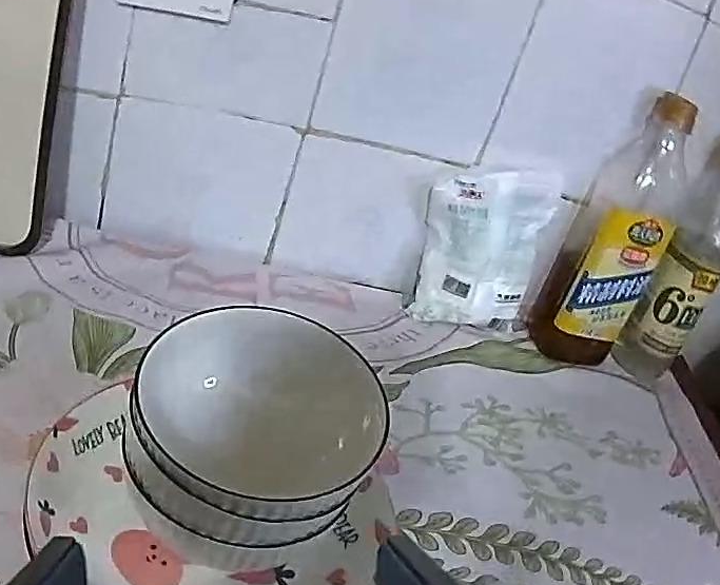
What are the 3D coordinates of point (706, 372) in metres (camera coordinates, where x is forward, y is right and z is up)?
(0.837, 0.399, -0.081)

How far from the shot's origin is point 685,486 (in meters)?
0.630

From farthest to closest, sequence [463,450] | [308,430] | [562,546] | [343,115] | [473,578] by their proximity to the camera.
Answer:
[343,115], [463,450], [562,546], [473,578], [308,430]

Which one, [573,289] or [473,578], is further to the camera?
[573,289]

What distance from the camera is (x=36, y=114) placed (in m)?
0.539

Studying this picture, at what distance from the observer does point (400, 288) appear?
2.383 feet

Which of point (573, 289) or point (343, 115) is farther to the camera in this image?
point (573, 289)

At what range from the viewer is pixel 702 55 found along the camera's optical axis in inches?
24.58

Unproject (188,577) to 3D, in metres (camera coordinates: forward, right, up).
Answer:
(0.382, -0.086, -0.147)

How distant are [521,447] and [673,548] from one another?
148 millimetres

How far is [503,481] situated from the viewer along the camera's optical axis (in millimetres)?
558

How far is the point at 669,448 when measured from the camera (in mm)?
666

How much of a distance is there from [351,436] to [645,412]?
0.428 metres

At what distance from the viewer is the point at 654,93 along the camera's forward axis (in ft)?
2.106

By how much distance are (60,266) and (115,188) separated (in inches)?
3.39

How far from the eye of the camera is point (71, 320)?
0.547 metres

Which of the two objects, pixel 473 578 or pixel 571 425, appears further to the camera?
pixel 571 425

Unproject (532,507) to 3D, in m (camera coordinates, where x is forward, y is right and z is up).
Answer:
(0.545, 0.128, -0.151)

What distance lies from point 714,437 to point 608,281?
0.643 feet

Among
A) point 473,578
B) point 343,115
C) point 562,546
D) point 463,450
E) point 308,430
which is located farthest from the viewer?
point 343,115

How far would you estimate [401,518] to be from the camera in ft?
1.628

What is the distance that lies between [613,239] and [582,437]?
0.167 meters

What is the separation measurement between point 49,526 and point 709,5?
2.076 feet
